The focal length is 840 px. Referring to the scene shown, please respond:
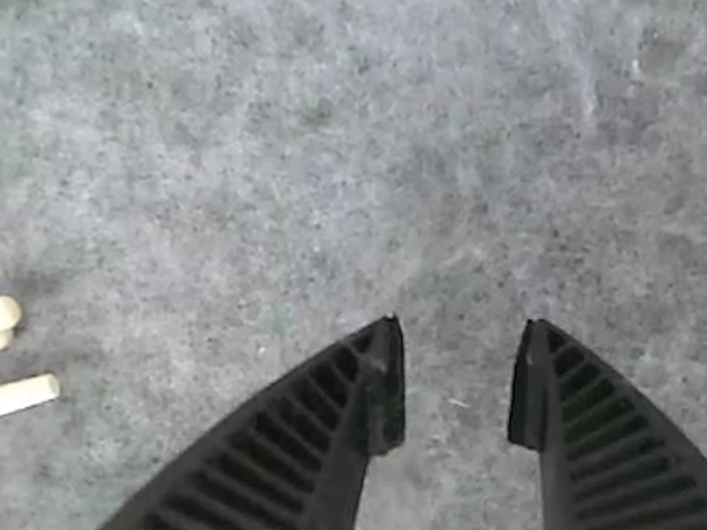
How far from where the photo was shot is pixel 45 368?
158 millimetres

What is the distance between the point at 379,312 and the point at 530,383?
0.127ft

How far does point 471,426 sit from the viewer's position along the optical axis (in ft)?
0.494

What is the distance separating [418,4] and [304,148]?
0.107 feet

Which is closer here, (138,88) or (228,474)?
(228,474)

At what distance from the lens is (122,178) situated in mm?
155

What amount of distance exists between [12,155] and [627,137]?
10.9cm

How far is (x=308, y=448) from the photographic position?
10.6cm

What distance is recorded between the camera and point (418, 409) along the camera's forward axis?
0.497 feet

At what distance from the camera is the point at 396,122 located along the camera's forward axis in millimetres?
149

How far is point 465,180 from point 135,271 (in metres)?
0.061

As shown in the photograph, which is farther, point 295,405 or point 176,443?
point 176,443

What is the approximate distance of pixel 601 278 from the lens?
0.482ft

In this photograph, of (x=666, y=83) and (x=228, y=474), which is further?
(x=666, y=83)

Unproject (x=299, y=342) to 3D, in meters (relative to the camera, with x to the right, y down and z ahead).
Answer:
(-0.009, 0.014, 0.153)

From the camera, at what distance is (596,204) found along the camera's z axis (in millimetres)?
146

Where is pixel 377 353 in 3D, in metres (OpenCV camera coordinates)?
(0.003, 0.013, 0.121)

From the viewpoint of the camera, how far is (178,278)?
15.5 centimetres

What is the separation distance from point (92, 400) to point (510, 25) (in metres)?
0.099

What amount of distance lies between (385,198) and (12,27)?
0.235 ft

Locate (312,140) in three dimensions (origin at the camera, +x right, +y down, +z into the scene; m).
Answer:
(-0.007, -0.022, 0.151)
